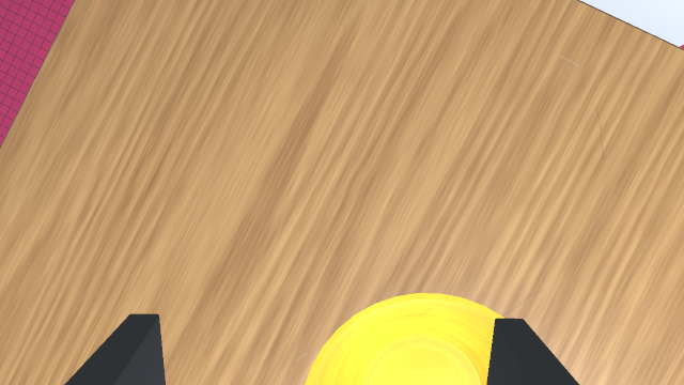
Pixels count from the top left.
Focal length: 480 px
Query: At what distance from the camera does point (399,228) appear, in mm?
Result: 278 mm
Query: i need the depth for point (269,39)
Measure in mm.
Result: 285 mm
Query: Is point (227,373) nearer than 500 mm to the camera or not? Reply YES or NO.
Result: YES
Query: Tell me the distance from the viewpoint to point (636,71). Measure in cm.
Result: 27.3 cm
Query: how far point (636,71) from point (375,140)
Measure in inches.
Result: 6.0 in
